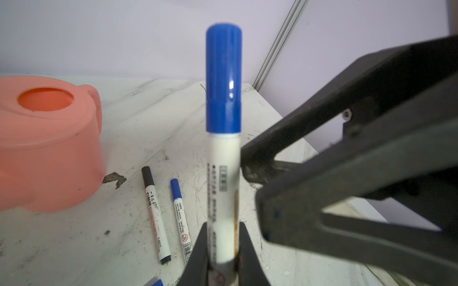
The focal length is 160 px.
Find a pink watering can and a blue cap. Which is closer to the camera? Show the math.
Pink watering can: at (51, 156), depth ~ 14.8 cm
Blue cap: at (223, 34), depth ~ 5.6 cm
Depths: 5.6 < 14.8
Answer: blue cap
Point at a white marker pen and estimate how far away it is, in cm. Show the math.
Location: (164, 254)
Endpoints: (143, 167), (166, 262)
Size in pixels = sqrt((166 - 143)**2 + (262 - 167)**2) = 98 px
Real size ~ 13.6 cm
Distance = focal length * real size / size in pixels = 160 * 13.6 / 98 = 22.2 cm
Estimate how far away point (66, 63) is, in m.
0.339
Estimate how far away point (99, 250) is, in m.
0.193
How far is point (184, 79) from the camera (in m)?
0.527
